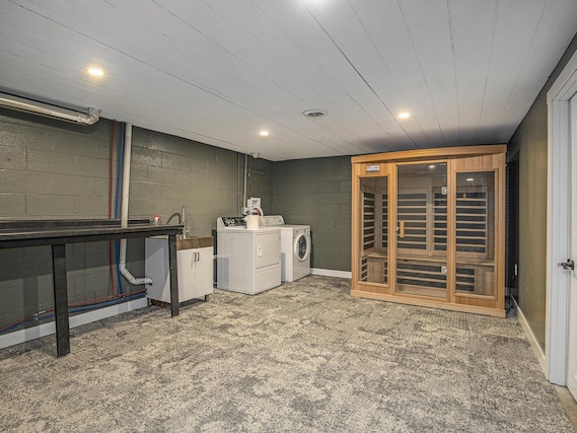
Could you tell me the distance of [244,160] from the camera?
5.71 meters

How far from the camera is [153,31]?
190 cm

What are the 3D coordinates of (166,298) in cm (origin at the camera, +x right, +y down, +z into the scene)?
(-143, 97, 392)

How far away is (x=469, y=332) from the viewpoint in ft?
10.5

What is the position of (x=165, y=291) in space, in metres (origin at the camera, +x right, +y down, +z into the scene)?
(-1.44, 0.89, 3.92)

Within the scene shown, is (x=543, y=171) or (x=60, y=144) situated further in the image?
(x=60, y=144)

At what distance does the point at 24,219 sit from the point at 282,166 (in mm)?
4174

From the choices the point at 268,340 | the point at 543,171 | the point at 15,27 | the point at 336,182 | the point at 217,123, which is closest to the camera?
the point at 15,27

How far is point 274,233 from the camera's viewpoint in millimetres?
4979

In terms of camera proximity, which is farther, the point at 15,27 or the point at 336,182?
the point at 336,182

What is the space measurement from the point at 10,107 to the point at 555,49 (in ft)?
13.6

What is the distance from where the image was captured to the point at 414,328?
130 inches

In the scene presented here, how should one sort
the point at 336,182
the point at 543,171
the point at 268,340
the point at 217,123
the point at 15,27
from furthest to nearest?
the point at 336,182 > the point at 217,123 > the point at 268,340 > the point at 543,171 > the point at 15,27

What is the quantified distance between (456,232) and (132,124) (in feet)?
13.3

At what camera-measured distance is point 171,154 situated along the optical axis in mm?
4441

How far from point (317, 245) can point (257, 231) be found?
1774 mm

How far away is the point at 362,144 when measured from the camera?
4893 mm

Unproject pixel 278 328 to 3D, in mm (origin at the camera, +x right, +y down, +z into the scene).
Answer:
(-100, 1131, 3345)

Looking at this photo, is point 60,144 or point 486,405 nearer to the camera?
point 486,405

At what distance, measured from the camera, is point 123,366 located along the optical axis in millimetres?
2546

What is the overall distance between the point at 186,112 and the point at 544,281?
3.52m

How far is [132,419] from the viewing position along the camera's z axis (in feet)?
6.29

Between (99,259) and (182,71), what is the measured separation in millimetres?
2321
